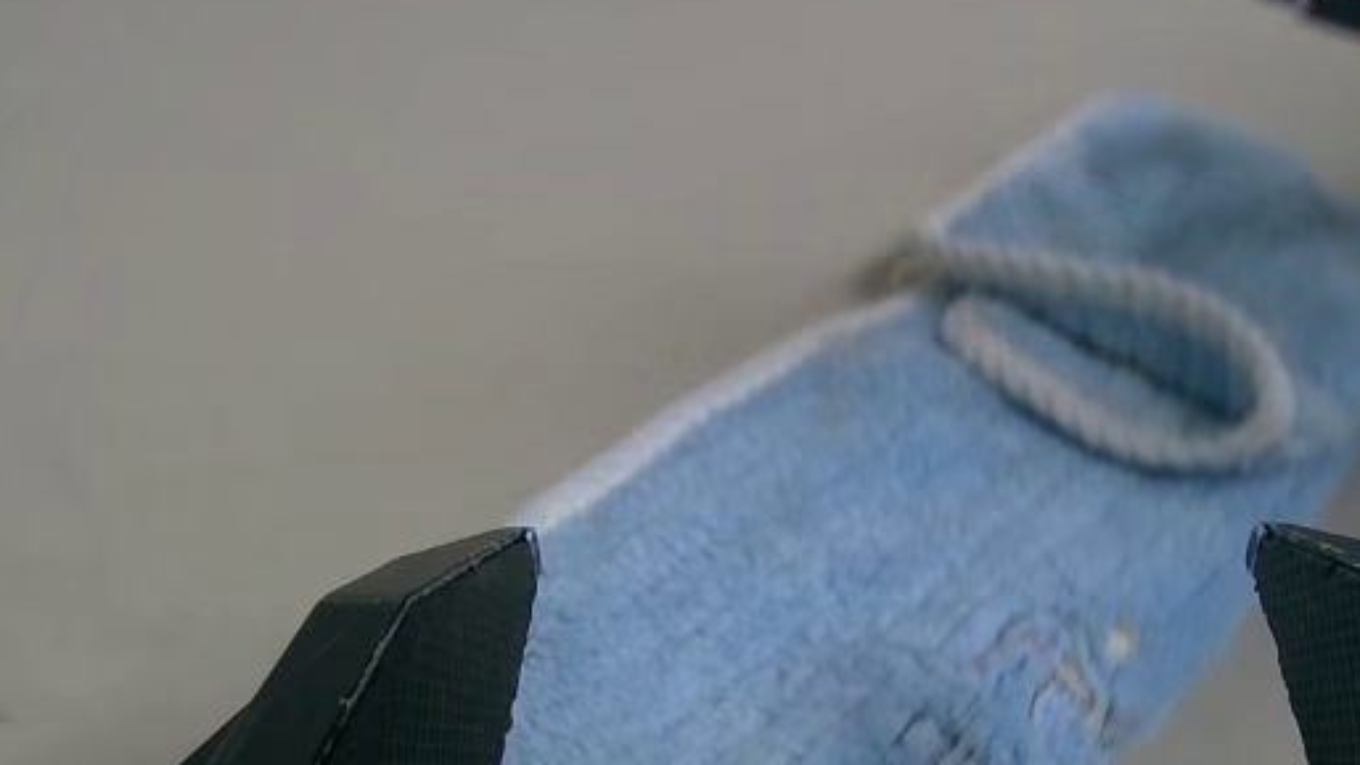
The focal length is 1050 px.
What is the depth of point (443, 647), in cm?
8.0
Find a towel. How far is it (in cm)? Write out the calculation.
Position in the image: (1014, 631)
Endpoints: (657, 418), (1130, 743)
Apparent size = sqrt((1130 - 657)^2 + (743 - 418)^2) = 574 px
Real size: about 11.0 cm
Depth = focal length * real size / apparent size = 1050 * 11.0 / 574 = 20.1 cm
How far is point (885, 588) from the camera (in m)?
0.187
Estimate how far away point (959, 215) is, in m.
0.281
